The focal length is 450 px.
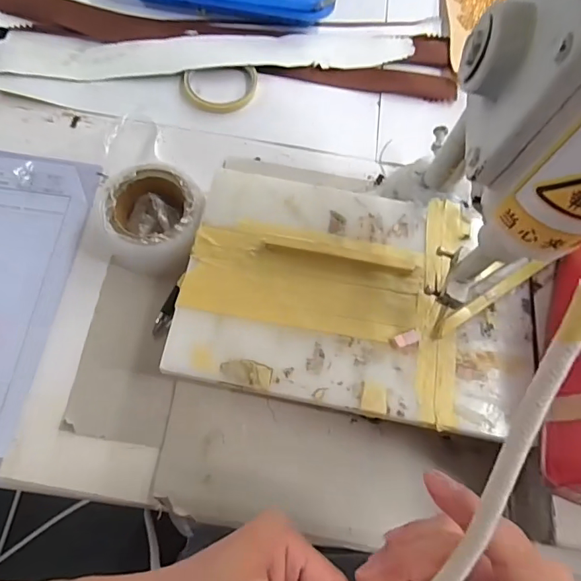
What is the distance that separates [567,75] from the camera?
0.184 metres

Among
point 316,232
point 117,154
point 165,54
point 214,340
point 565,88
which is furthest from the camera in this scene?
point 165,54

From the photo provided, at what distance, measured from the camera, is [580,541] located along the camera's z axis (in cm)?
34.6

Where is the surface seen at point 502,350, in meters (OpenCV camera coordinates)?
(0.173, 0.049, 0.393)

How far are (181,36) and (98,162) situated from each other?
0.204 metres

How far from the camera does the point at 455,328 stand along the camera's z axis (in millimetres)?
392

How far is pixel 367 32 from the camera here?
0.582 m

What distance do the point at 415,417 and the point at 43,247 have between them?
0.379 meters

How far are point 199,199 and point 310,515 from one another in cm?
29.8

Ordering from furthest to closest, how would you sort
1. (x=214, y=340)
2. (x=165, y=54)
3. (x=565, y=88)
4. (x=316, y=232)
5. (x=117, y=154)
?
(x=165, y=54)
(x=117, y=154)
(x=316, y=232)
(x=214, y=340)
(x=565, y=88)

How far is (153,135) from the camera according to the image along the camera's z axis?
0.496 m

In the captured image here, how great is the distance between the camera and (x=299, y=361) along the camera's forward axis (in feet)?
1.217

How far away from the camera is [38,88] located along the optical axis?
50.3 centimetres

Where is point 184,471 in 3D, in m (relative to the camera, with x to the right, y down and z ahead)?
(-0.091, 0.153, 0.384)

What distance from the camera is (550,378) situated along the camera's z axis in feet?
0.608

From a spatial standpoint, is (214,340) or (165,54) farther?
(165,54)

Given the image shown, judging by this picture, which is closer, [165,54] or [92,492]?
[92,492]

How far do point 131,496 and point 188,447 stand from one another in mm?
58

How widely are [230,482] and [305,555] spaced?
5.92 inches

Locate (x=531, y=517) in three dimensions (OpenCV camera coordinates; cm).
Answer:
(18.4, 17.5, 37.3)

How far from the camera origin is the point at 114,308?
1.401 feet

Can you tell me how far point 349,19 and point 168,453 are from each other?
1.863ft

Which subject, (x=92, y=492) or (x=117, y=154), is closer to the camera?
(x=92, y=492)
